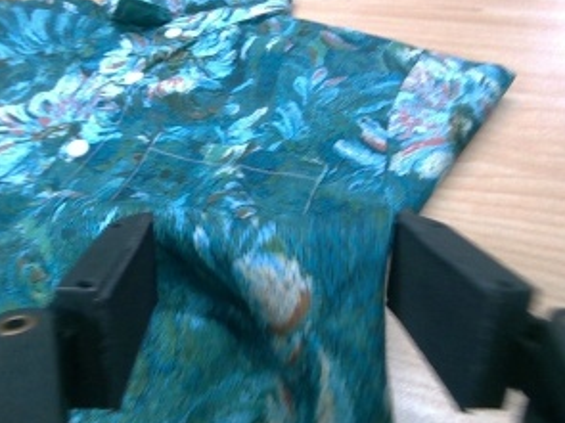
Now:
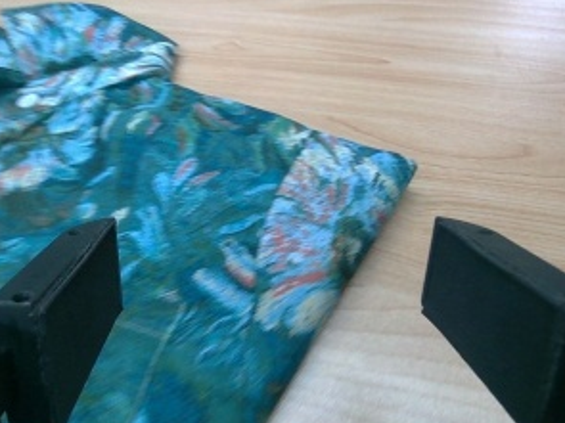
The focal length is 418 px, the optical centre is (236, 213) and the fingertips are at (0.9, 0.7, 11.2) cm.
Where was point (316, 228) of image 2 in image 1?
[435, 111]
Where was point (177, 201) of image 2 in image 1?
[315, 96]
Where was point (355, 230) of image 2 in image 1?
[467, 113]
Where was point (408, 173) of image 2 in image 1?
[509, 79]
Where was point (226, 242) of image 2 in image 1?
[362, 119]
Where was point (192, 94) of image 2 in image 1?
[317, 25]
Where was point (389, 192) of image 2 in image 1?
[494, 90]
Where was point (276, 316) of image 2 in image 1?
[407, 167]
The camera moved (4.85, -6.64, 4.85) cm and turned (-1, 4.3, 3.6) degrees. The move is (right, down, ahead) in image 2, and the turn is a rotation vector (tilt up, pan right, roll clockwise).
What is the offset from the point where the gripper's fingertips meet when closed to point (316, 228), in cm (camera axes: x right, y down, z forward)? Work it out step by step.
Match in image 1: (435, 111)
Lens distortion: small
Without the rotation = (435, 111) rotated by (1, -4.3, -3.6) degrees = (392, 96)
Shift in y = 96 - 228 = -132 px
Pixels from centre = 96 - 213 = -117 px
Depth = (focal length * move down - pixels from centre * move ahead) / shift = (418 * (-6.64) - (-117) * 4.85) / (-132) = (-2775.52 - (-567.45)) / (-132) = -2208.07 / (-132) = 16.7 cm
Right of the camera = (x - centre x) * depth / focal length = (316 - 236) * 16.7 / 418 = 3.2 cm
Down from the camera = (y - centre y) * depth / focal length = (228 - 213) * 16.7 / 418 = 0.6 cm
From the fingertips = (right, down, depth) - fingertips = (3.2, 0.6, 16.7) - (0.9, 0.7, 11.2) = (2.3, -0.1, 5.5) cm
Between the fingers? no
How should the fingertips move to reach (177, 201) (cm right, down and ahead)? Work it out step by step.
Match in image 1: (315, 96)
Lens distortion: small
Without the rotation = (315, 96) rotated by (1, -4.3, -3.6) degrees = (276, 86)
Shift in y = 86 - 201 = -115 px
Pixels from centre = 86 - 213 = -127 px
Depth = (focal length * move down - pixels from centre * move ahead) / shift = (418 * (-6.64) - (-127) * 4.85) / (-115) = (-2775.52 - (-615.95)) / (-115) = -2159.57 / (-115) = 18.8 cm
Right of the camera = (x - centre x) * depth / focal length = (177 - 236) * 18.8 / 418 = -2.7 cm
Down from the camera = (y - centre y) * depth / focal length = (201 - 213) * 18.8 / 418 = -0.5 cm
From the fingertips = (right, down, depth) - fingertips = (-2.7, -0.5, 18.8) - (0.9, 0.7, 11.2) = (-3.6, -1.2, 7.6) cm
Between the fingers? no
